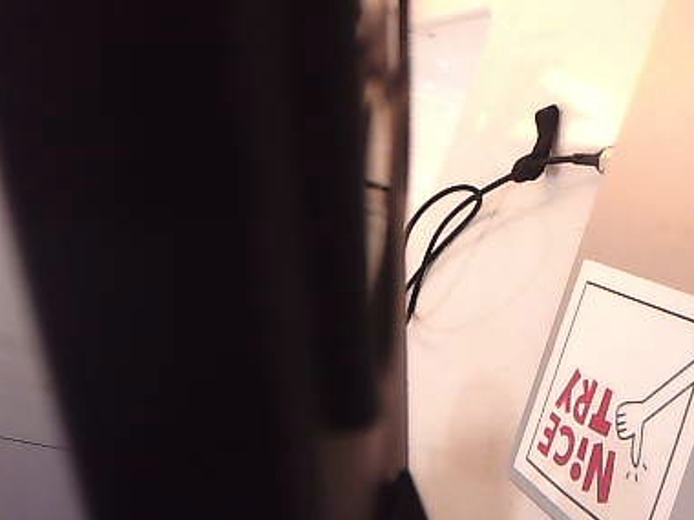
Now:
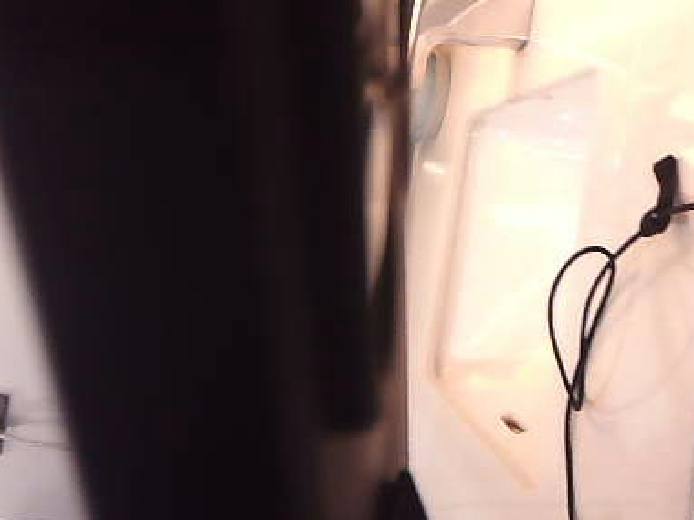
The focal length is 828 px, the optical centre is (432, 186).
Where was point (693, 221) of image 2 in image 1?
[566, 174]
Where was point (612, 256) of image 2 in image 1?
[478, 193]
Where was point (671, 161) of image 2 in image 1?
[554, 111]
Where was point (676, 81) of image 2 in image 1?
[575, 33]
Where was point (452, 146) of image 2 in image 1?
hidden
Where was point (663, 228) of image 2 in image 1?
[535, 176]
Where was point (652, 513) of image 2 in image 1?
[468, 456]
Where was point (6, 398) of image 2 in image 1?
out of view
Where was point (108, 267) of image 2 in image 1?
on the gripper
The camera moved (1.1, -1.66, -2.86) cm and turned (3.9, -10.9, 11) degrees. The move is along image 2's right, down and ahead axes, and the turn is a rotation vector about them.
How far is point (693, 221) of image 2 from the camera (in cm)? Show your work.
Match in image 1: (566, 174)
Lens distortion: small
Corrected for the turn = (566, 174) rotated by (-3.9, 10.9, -11) degrees = (734, 189)
Shift in x = 734 − 693 = 41 px
Pixels from centre = 734 − 432 = 302 px
Depth = (focal length × move right − pixels from centre × move ahead) ÷ shift = (828 × 1.1 − 302 × (-2.86)) ÷ 41 = (910.8 − (-863.72)) ÷ 41 = 1774.52 ÷ 41 = 43.3 cm
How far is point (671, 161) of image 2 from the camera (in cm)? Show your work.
Match in image 1: (554, 111)
Lens distortion: small
Corrected for the turn = (554, 111) rotated by (-3.9, 10.9, -11) degrees = (708, 127)
Shift in x = 708 − 671 = 37 px
Pixels from centre = 708 − 432 = 276 px
Depth = (focal length × move right − pixels from centre × move ahead) ÷ shift = (828 × 1.1 − 276 × (-2.86)) ÷ 37 = (910.8 − (-789.36)) ÷ 37 = 1700.16 ÷ 37 = 46.0 cm
